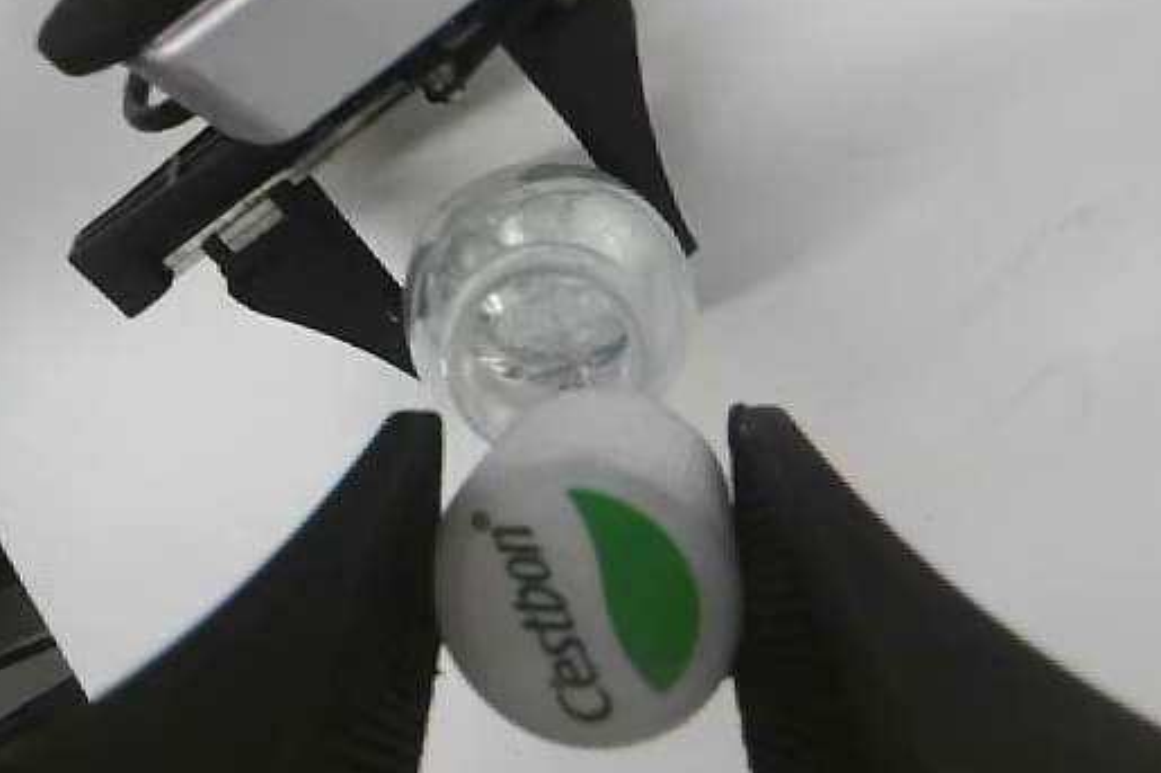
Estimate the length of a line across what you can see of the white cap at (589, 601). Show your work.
Actual span ≈ 3.4 cm
Endpoints: (563, 395), (607, 744)
Span in pixels = √((607 - 563)² + (744 - 395)²) = 352 px
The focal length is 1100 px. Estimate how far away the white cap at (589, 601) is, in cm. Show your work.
Depth = focal length × actual span / span in pixels = 1100 × 3.4 / 352 = 10.6 cm
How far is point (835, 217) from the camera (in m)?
0.326
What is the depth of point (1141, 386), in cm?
33.0
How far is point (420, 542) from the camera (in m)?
0.102
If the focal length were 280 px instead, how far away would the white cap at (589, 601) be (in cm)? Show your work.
Depth = focal length × actual span / span in pixels = 280 × 3.4 / 352 = 2.7 cm
